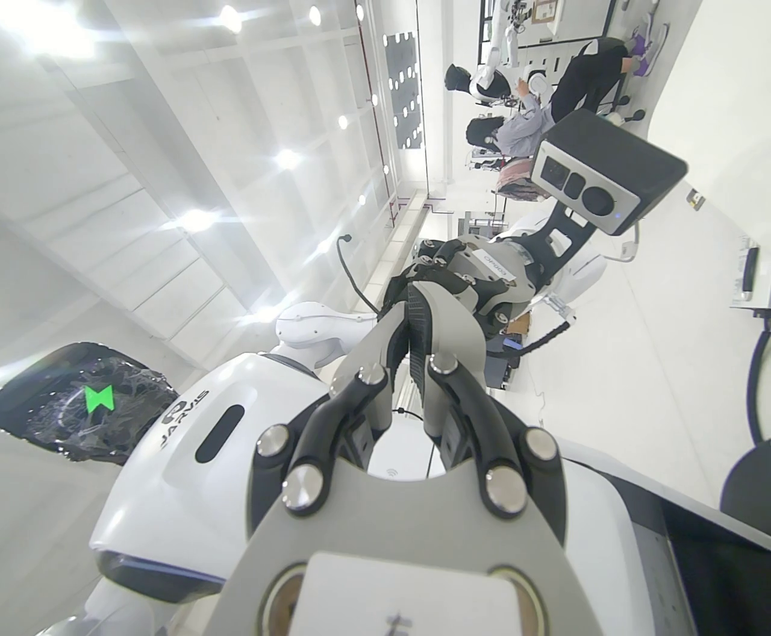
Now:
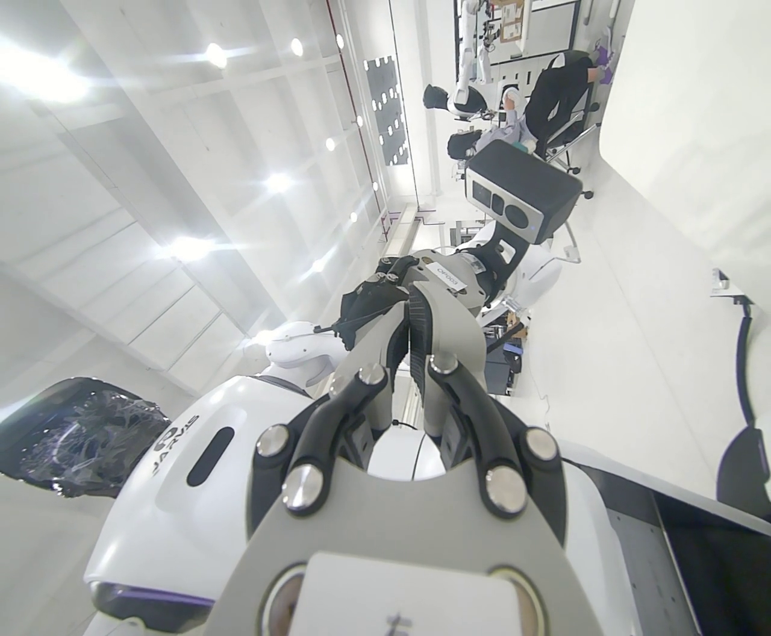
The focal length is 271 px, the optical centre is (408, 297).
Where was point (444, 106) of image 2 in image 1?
[466, 88]
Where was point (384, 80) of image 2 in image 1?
[403, 58]
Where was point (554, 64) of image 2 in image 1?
[586, 50]
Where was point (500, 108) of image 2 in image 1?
[520, 96]
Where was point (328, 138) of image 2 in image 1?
[341, 115]
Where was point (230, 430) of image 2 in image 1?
[240, 408]
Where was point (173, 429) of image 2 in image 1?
[182, 402]
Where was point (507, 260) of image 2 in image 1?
[558, 253]
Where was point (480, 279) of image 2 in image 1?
[528, 272]
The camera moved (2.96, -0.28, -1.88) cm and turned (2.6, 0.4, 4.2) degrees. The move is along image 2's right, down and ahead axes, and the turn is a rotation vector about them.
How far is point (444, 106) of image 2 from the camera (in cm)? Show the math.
Match in image 1: (466, 88)
Lens distortion: small
With the camera's turn undone = (466, 88) rotated by (-2.6, -0.4, -4.2) degrees = (448, 104)
Shift in x = 448 − 444 = 4 px, too small to triangulate
Depth ≈ 263.4 cm
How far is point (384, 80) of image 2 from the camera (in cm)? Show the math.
Match in image 1: (403, 58)
Lens distortion: small
With the camera's turn undone = (403, 58) rotated by (-2.6, -0.4, -4.2) degrees = (385, 80)
Shift in x = 385 − 384 = 1 px, too small to triangulate
Depth ≈ 523.7 cm
